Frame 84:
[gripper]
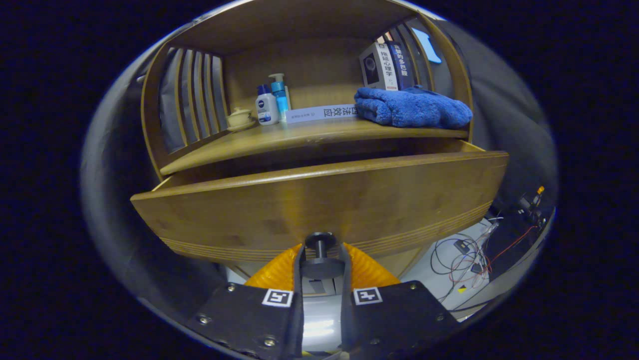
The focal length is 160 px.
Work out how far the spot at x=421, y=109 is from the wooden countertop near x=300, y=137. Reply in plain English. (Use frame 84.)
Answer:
The segment joining the spot at x=421, y=109 and the wooden countertop near x=300, y=137 has a length of 15.7cm.
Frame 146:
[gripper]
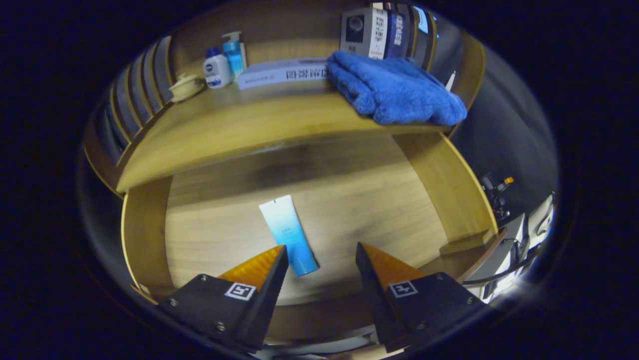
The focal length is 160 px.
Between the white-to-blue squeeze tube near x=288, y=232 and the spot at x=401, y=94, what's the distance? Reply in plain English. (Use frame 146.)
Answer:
As the crow flies, the white-to-blue squeeze tube near x=288, y=232 to the spot at x=401, y=94 is 21.7cm.
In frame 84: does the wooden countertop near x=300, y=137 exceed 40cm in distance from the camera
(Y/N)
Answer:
N
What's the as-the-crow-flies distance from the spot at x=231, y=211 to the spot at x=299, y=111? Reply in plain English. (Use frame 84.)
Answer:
The spot at x=299, y=111 lies at a distance from the spot at x=231, y=211 of about 28.6cm.
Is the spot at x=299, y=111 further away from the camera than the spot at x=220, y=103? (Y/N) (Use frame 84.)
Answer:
N
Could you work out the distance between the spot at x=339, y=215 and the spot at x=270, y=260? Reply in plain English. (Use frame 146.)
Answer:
The distance from the spot at x=339, y=215 to the spot at x=270, y=260 is 13.1cm.
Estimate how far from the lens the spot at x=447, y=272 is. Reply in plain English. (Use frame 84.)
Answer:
Along the camera's viewing axis, the spot at x=447, y=272 is 42.4cm out.
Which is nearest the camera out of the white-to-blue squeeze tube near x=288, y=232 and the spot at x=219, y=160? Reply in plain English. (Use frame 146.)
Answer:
Between the white-to-blue squeeze tube near x=288, y=232 and the spot at x=219, y=160, the lens is nearest to the spot at x=219, y=160.
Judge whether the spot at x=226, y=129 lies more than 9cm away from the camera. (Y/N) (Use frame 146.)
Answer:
Y
